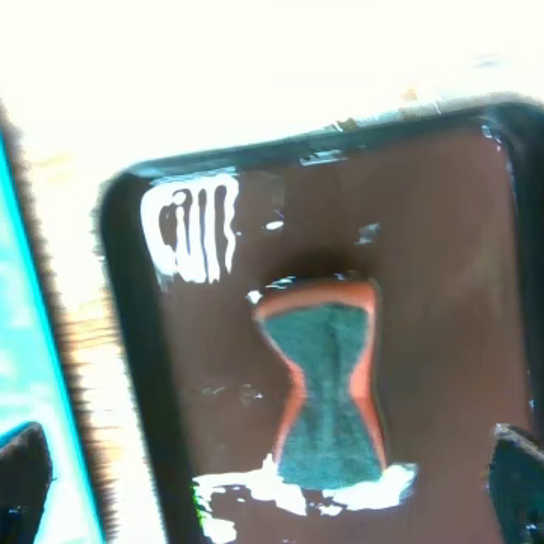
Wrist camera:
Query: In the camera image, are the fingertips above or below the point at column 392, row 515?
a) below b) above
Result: b
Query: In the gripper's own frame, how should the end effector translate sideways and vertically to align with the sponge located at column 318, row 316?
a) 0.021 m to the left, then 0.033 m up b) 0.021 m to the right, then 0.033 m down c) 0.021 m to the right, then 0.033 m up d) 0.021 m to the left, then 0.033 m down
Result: b
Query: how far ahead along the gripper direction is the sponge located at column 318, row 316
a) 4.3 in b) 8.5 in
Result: a
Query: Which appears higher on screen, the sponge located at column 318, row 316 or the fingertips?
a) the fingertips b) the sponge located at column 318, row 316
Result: b
